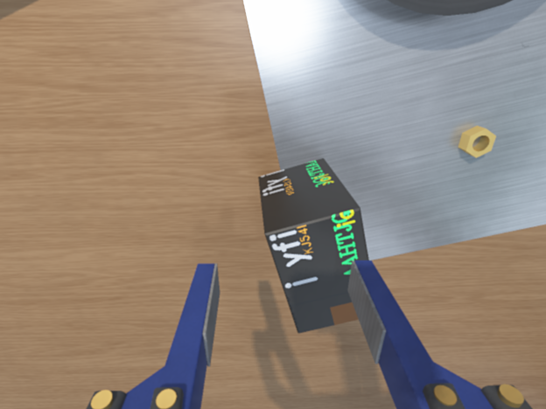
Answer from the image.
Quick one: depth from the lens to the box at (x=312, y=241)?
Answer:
Approx. 14.7 cm
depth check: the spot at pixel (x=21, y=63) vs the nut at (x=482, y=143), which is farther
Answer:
The nut at (x=482, y=143)
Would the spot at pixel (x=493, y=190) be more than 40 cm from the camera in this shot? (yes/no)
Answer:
No
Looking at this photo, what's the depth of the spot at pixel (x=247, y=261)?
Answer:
Approx. 24.0 cm
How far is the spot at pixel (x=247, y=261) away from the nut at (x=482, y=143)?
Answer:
Approx. 17.6 cm
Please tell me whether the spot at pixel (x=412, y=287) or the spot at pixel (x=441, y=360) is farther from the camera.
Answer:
The spot at pixel (x=441, y=360)
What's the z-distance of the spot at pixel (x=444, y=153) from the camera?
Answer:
Approx. 21.3 cm
